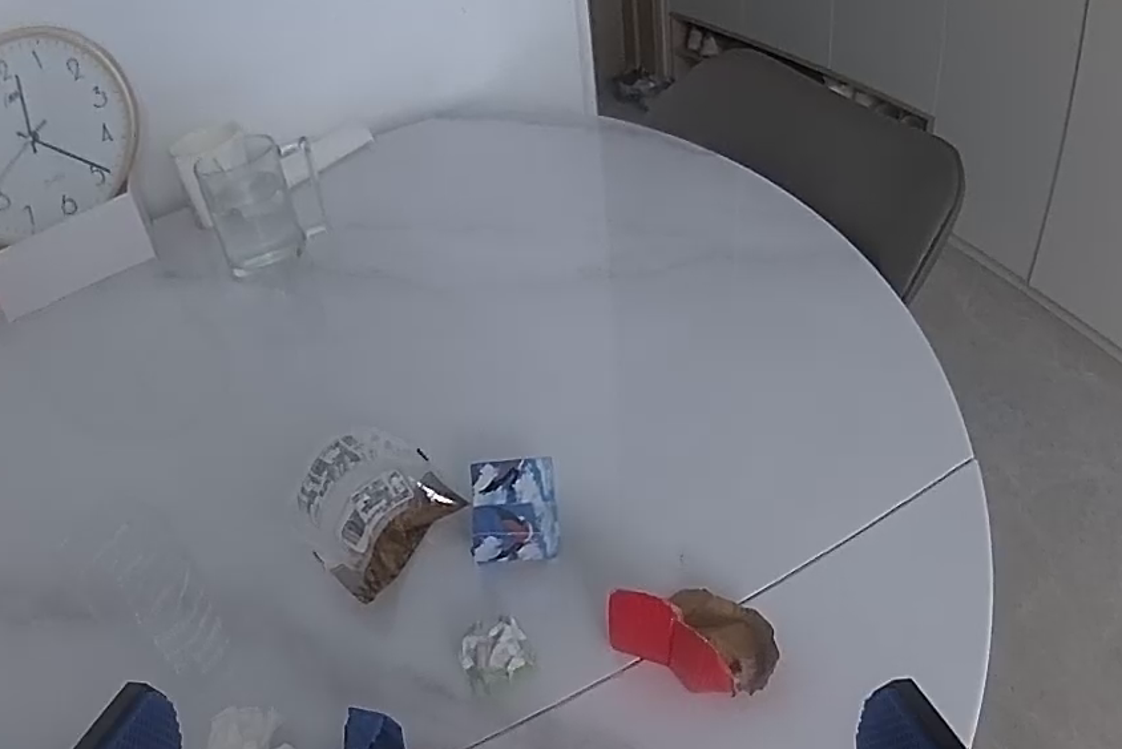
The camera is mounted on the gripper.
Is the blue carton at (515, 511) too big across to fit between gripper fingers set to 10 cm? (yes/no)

no

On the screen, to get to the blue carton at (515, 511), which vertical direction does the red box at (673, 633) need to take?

up

